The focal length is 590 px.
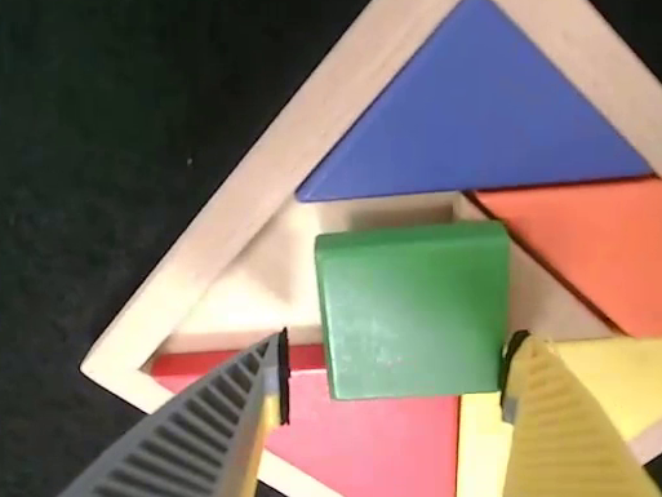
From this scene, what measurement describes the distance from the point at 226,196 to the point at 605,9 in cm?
7.6

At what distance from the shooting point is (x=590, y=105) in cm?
10.7

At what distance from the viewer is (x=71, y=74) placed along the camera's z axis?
10.8 cm

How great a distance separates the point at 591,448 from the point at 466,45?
0.224 feet

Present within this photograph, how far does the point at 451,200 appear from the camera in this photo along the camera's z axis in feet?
0.392

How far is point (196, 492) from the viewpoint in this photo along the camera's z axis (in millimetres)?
82

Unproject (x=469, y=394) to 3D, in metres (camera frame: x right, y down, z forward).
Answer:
(0.029, 0.031, 0.126)

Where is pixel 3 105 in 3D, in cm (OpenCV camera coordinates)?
(-6.2, -2.7, 11.0)

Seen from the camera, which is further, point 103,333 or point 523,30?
point 103,333

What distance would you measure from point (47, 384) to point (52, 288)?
0.028 m

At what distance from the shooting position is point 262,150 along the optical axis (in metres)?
0.108

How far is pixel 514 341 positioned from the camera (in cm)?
12.2

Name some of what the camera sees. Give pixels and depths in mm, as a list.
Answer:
- green wooden square (412, 309): 116 mm
- red wooden triangle (371, 457): 145 mm
- large blue wooden triangle (487, 102): 106 mm

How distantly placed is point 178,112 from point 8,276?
0.179 ft

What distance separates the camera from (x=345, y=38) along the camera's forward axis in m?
0.102

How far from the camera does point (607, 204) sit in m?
0.117
